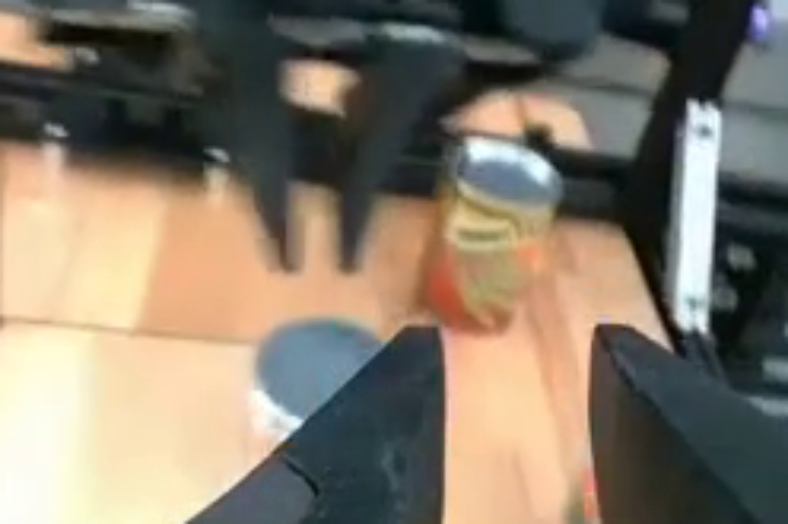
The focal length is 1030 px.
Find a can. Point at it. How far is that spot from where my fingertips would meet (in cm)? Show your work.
Where the fingertips would meet: pixel (511, 365), depth ≈ 11.0 cm
Can: pixel (503, 185), depth ≈ 59.2 cm
Forward = object depth − fingertip depth = 59.2 − 11.0 = 48.2 cm
Right of the fingertips ≈ 4.0 cm
Down from the fingertips ≈ -1.9 cm
Distance = √(forward² + right² + down²) = √(48.2² + 4.0² + (-1.9)²) = 48.4 cm
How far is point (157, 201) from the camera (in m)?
0.67
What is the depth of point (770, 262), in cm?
78.9
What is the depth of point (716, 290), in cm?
81.8
